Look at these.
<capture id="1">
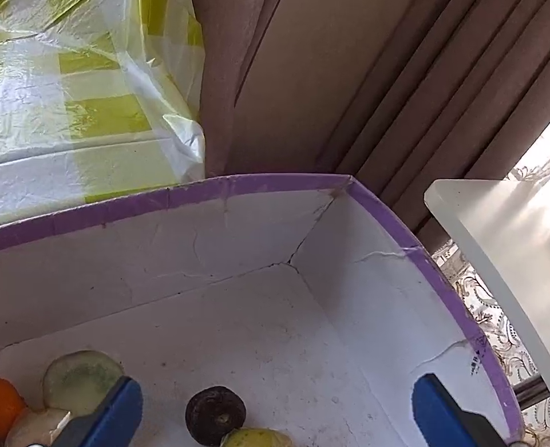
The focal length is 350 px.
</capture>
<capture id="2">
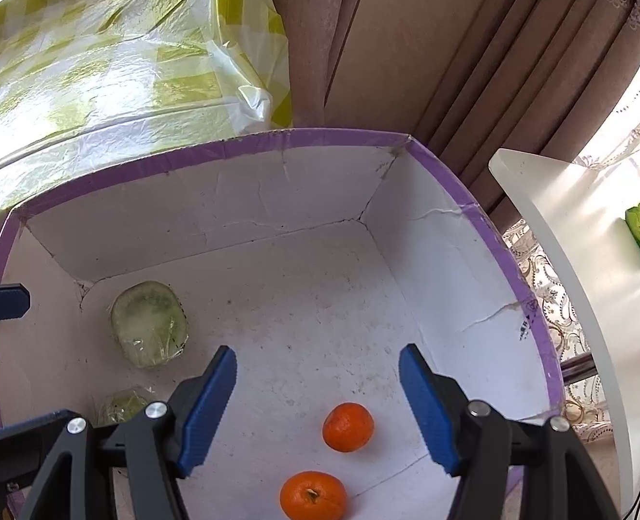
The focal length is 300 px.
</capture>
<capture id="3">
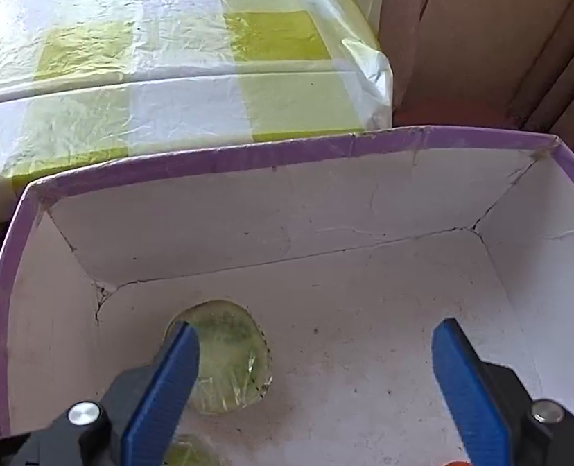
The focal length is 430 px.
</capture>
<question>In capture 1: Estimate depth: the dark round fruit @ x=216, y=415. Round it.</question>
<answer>0.20 metres</answer>
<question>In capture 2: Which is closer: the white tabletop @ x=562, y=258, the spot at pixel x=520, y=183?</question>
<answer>The white tabletop @ x=562, y=258</answer>
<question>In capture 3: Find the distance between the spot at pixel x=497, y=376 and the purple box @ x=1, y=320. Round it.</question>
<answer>0.16 metres</answer>
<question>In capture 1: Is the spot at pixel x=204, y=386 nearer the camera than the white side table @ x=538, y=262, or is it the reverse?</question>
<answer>The spot at pixel x=204, y=386</answer>
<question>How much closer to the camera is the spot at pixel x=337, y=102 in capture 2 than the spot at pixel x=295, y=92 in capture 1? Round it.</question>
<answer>0.09 metres</answer>
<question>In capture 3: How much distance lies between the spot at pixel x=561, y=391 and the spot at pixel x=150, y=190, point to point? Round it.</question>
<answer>0.29 metres</answer>
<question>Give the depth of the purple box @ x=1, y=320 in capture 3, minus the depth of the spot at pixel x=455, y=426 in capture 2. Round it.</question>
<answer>0.07 metres</answer>
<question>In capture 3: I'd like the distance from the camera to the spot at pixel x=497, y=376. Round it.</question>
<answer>0.08 metres</answer>
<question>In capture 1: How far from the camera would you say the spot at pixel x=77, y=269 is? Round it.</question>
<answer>0.18 metres</answer>
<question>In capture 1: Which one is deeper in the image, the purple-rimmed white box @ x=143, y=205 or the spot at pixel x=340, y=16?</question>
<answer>The spot at pixel x=340, y=16</answer>
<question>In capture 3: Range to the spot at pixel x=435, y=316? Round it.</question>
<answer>0.28 metres</answer>
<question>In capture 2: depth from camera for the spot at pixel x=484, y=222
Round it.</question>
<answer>0.19 metres</answer>
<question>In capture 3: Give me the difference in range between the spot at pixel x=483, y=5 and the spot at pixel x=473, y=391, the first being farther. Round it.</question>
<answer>0.46 metres</answer>
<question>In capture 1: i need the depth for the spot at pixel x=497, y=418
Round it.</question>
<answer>0.19 metres</answer>
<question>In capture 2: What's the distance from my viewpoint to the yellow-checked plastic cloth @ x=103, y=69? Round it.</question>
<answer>0.20 metres</answer>
